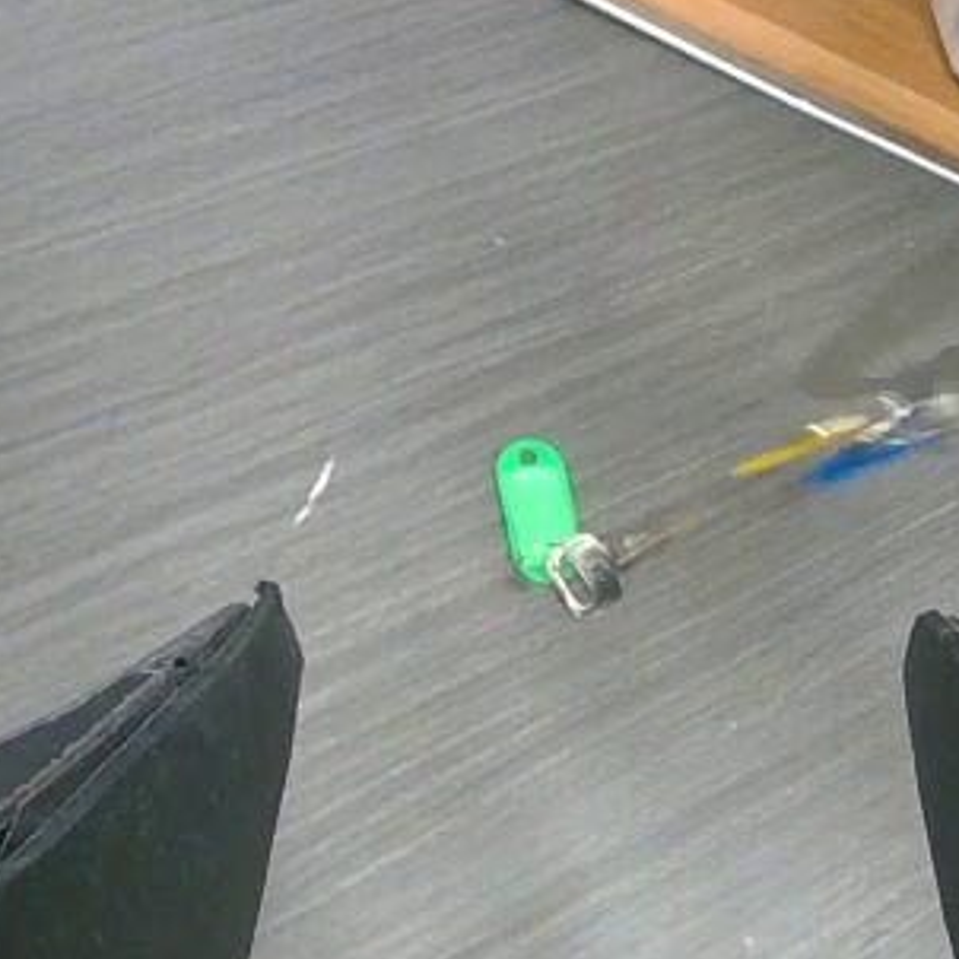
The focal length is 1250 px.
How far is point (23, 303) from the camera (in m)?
0.394
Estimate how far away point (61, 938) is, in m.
0.085
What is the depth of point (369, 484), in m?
0.389
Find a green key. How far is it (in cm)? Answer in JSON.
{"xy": [531, 481], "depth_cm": 39.5}
